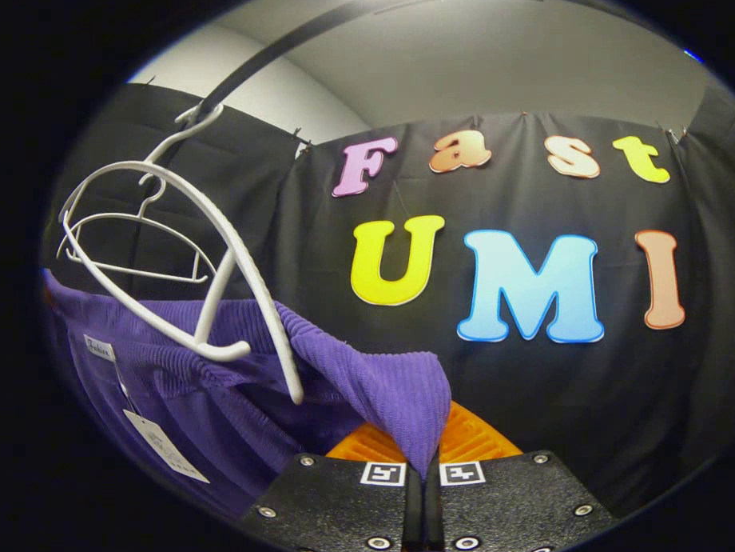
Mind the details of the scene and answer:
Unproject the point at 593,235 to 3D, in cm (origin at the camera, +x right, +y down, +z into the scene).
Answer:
(59.9, -13.0, 47.8)

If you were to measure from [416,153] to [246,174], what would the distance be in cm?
85.3

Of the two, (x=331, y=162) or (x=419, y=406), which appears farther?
(x=331, y=162)

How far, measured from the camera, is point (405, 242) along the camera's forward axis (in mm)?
778

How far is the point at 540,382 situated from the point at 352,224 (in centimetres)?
82.0

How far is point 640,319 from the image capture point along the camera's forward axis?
1.139 ft

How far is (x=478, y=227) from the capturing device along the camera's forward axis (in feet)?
2.18

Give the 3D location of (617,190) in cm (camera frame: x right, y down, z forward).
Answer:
(76.3, -32.2, 46.4)

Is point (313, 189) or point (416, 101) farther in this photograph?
point (416, 101)

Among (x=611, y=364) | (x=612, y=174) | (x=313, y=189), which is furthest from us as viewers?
(x=313, y=189)

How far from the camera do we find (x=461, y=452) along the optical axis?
0.07 meters

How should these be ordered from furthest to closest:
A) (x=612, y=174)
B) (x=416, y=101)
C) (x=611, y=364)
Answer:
1. (x=416, y=101)
2. (x=612, y=174)
3. (x=611, y=364)

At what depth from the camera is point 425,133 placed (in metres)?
0.94

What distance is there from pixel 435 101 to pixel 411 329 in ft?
8.61

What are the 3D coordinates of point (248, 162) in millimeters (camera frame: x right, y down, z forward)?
(-666, -655, 1123)

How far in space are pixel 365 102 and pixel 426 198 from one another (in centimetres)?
225.2

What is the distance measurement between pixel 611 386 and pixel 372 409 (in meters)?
0.65

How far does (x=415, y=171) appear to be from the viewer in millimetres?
878

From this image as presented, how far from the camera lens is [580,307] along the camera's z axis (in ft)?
1.45

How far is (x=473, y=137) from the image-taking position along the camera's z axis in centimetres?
80.6

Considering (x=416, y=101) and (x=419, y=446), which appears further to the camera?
(x=416, y=101)

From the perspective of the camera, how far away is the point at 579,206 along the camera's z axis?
20.60 inches

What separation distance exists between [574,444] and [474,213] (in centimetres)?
79.9
